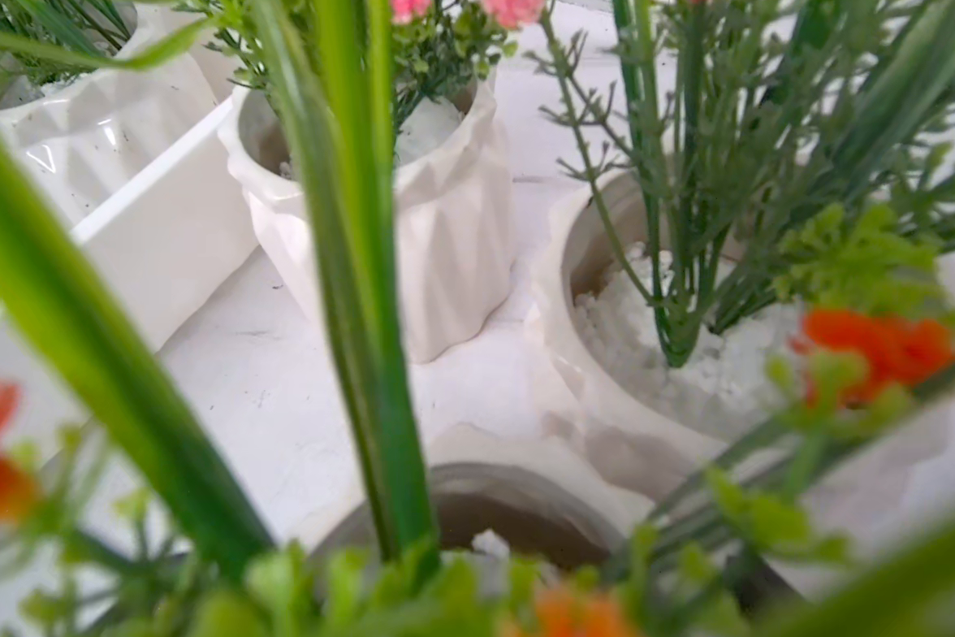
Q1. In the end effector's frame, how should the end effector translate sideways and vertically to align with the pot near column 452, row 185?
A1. Left by 0.3 centimeters, up by 4.0 centimeters.

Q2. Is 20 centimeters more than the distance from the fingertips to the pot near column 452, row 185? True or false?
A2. True.

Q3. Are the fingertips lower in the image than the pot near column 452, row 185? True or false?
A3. True.

